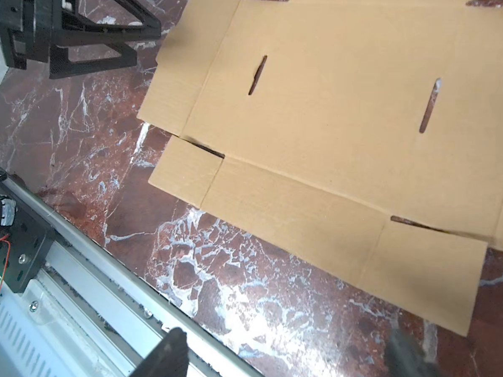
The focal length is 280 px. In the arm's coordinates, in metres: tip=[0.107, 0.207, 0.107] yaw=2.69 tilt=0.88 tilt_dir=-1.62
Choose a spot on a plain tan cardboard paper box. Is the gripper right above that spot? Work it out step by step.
Plain tan cardboard paper box: pixel (295, 85)
Where the gripper would land: (348, 312)
Gap right in the picture ≈ -0.031 m
Gap up in the picture ≈ 0.165 m
Picture right, in the arm's axes = (cos(yaw), sin(yaw)) = (cos(2.69), sin(2.69)) = (-0.900, 0.436)
Picture up, in the arm's axes = (-sin(yaw), cos(yaw)) = (-0.436, -0.900)
Move = gap right × picture right + gap up × picture up = -0.031 × (-0.900, 0.436) + 0.165 × (-0.436, -0.900) = (-0.044, -0.162) m
New position = tip + move = (0.107, 0.207) + (-0.044, -0.162) = (0.063, 0.045) m
Distance to move = √((-0.044)² + (-0.162)²) = 0.168 m
Lined up (within 0.02 m)? 0.168 ≥ 0.02, so no
